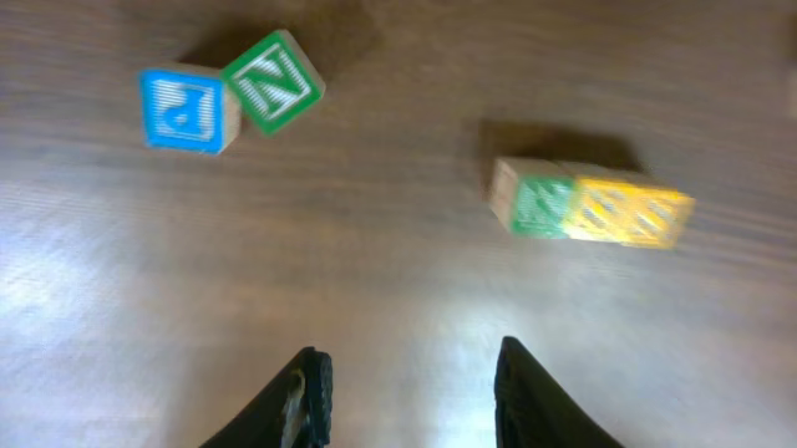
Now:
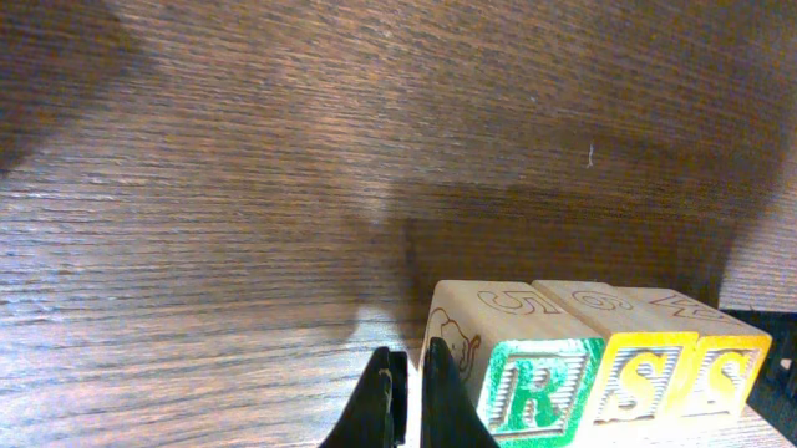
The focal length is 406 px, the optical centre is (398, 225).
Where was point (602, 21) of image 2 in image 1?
[597, 17]
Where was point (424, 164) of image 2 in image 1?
[493, 90]
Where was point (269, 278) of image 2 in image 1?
[416, 139]
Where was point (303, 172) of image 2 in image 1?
[437, 91]
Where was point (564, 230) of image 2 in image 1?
[567, 132]
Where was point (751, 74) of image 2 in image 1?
[700, 45]
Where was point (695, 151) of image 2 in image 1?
[656, 92]
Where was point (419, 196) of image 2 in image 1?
[489, 106]
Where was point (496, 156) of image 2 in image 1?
[530, 88]
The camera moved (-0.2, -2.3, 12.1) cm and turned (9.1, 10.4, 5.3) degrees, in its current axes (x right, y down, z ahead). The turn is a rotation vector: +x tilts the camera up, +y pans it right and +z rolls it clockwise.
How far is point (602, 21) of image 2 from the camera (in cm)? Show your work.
Same point in image 1: (597, 17)
Lens distortion: small
Without the rotation = (597, 17) rotated by (-9.1, -10.4, -5.3) degrees = (488, 91)
Shift in x = 488 − 602 = -114 px
Pixels from centre = 488 − 398 = 90 px
Depth = (focal length × move right − pixels from centre × move ahead) ÷ shift = (406 × (-0.2) − 90 × 12.1) ÷ (-114) = (-81.2 − 1089) ÷ (-114) = -1170.2 ÷ (-114) = 10.3 cm
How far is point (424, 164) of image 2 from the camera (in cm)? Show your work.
Same point in image 1: (493, 90)
Lens distortion: small
Without the rotation = (493, 90) rotated by (-9.1, -10.4, -5.3) degrees = (406, 156)
Shift in x = 406 − 424 = -18 px
Pixels from centre = 406 − 398 = 8 px
Depth = (focal length × move right − pixels from centre × move ahead) ÷ shift = (406 × (-0.2) − 8 × 12.1) ÷ (-18) = (-81.2 − 96.8) ÷ (-18) = -178 ÷ (-18) = 9.9 cm
